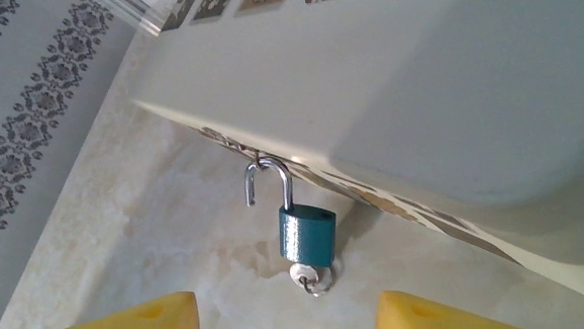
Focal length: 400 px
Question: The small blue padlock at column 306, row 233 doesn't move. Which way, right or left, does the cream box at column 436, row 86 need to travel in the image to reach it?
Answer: left

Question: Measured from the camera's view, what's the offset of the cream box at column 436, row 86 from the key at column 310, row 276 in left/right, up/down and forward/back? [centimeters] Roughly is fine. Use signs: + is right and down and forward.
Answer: +2, -7, -11

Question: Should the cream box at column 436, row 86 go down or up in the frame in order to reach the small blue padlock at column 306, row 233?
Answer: down

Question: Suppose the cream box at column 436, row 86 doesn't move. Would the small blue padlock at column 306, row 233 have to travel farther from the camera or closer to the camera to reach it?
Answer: closer

